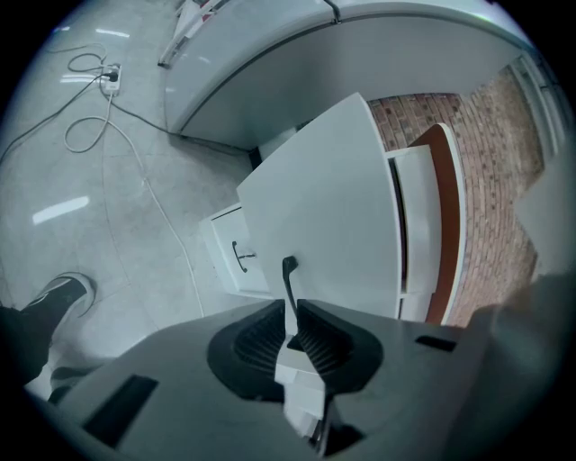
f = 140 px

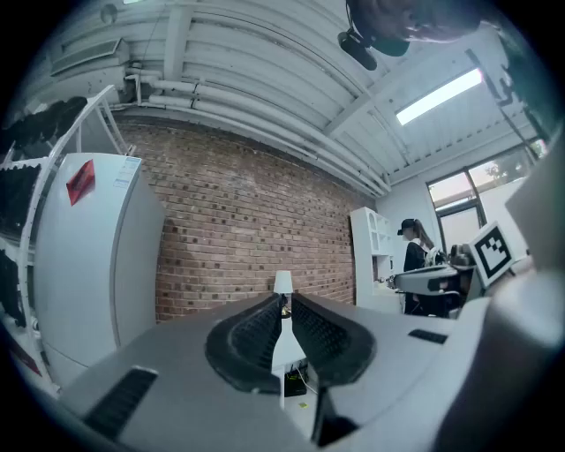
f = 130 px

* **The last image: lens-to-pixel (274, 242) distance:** 122.0 centimeters.
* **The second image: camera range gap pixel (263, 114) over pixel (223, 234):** 17.5 centimeters.
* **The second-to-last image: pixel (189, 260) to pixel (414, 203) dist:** 65.2 centimeters.
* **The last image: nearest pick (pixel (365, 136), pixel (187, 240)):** Pixel (187, 240).
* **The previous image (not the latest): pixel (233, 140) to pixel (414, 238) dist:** 81.9 centimeters.
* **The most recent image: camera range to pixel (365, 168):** 174.4 centimeters.
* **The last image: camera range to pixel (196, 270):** 85.1 centimeters.
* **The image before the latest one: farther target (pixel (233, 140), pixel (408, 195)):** Pixel (233, 140).
